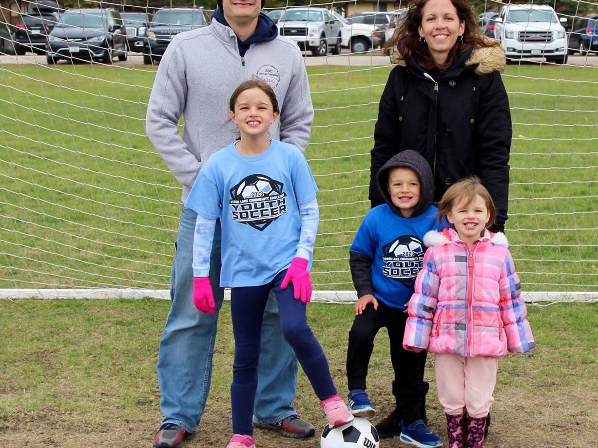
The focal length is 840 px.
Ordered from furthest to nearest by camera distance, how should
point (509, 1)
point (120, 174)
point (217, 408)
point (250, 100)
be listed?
1. point (120, 174)
2. point (509, 1)
3. point (217, 408)
4. point (250, 100)

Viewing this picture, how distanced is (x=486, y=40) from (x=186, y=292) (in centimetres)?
158

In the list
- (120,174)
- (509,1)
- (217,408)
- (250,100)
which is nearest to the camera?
(250,100)

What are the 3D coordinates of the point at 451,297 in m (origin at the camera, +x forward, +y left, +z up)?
(3.09, -0.57, -0.27)

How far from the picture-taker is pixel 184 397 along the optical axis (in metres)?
3.49

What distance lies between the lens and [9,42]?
6076mm

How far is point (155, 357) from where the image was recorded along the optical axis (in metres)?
4.40

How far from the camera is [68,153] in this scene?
377 inches

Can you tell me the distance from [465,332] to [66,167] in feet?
22.1

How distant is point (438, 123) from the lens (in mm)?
3317

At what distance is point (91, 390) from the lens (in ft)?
13.1

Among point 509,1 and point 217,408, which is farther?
point 509,1

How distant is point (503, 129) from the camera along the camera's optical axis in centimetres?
328

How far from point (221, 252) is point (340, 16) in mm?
3256

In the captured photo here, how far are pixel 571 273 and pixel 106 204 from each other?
3756mm

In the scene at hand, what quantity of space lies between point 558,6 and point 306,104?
10.0 ft

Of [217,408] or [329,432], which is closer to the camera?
[329,432]

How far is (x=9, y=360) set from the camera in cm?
438

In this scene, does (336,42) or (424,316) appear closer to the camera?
(424,316)

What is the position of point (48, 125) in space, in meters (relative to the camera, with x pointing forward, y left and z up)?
(11.40, 3.37, 1.32)

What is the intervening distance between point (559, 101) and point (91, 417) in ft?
31.0

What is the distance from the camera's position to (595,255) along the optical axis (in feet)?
19.7

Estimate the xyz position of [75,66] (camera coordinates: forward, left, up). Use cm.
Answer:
(745, 197, 139)
